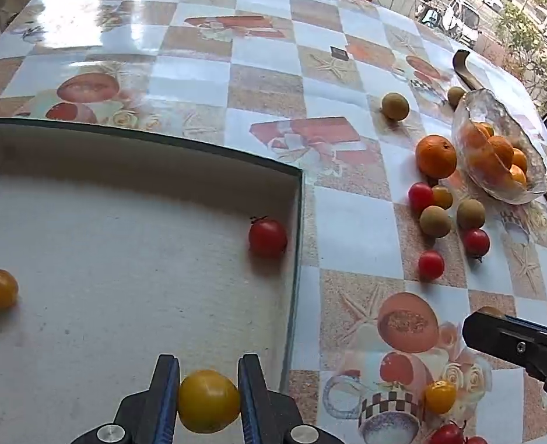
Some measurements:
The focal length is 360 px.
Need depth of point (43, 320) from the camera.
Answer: 15.9 centimeters
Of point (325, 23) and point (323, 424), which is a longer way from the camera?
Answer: point (325, 23)
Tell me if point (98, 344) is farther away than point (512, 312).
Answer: no
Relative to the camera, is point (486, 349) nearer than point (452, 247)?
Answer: yes
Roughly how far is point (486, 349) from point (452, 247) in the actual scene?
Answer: 13.1 centimeters
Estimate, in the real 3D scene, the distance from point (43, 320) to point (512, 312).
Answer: 35.0 centimeters
